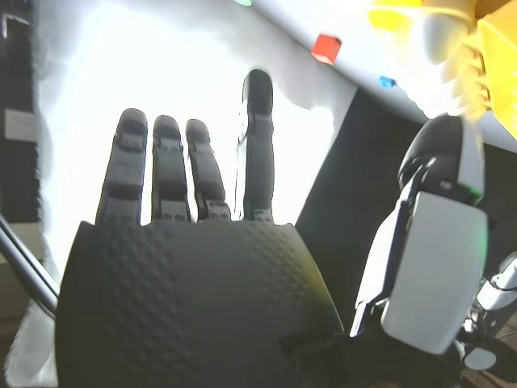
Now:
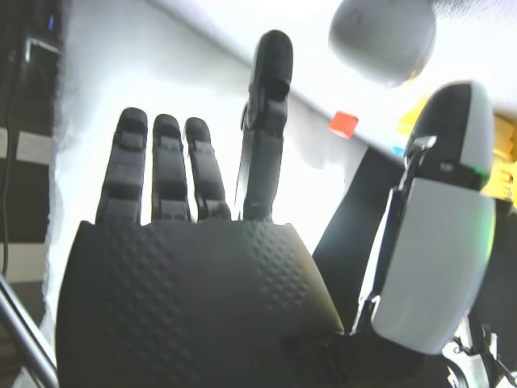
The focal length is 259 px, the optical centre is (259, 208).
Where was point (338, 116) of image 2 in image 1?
[321, 39]
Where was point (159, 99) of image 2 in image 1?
[136, 27]
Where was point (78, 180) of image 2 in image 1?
[62, 113]
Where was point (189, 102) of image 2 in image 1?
[167, 31]
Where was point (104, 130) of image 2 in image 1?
[83, 60]
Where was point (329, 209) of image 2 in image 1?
[321, 155]
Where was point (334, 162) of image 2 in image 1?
[322, 104]
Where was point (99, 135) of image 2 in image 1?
[79, 65]
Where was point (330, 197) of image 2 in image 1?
[321, 142]
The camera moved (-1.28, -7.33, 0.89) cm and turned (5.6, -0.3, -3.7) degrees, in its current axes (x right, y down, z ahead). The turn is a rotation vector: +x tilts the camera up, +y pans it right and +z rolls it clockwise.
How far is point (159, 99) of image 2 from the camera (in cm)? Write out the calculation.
Match in image 1: (136, 27)
Lens distortion: too large to triangulate
Depth by eye ≈ 35.5 cm
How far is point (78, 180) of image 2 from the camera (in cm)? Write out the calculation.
Match in image 1: (62, 113)
Lens distortion: too large to triangulate
Depth by eye ≈ 33.4 cm
